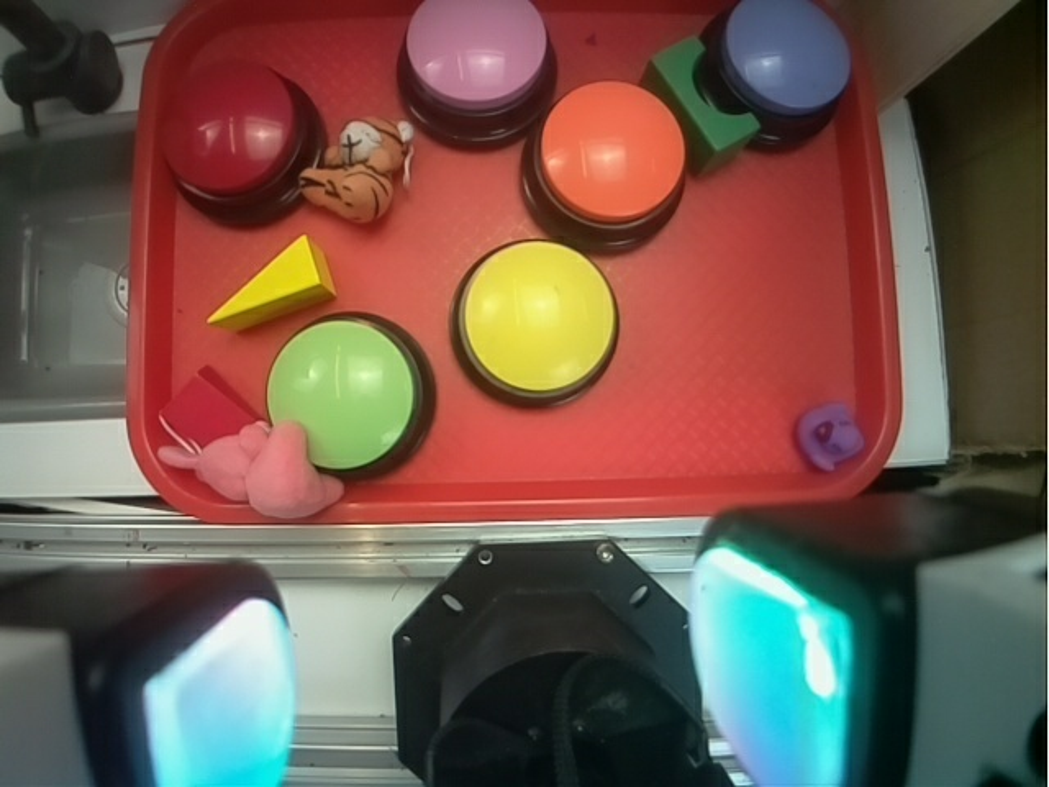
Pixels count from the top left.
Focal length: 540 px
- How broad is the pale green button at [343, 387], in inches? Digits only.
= 2.8
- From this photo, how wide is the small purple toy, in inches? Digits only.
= 1.2
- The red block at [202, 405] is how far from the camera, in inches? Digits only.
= 10.5
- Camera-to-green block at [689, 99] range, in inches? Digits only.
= 10.4
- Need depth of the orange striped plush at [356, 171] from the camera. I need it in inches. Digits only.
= 10.2
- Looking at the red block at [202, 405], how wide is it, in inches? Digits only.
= 1.4
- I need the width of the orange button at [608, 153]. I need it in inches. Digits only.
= 2.9
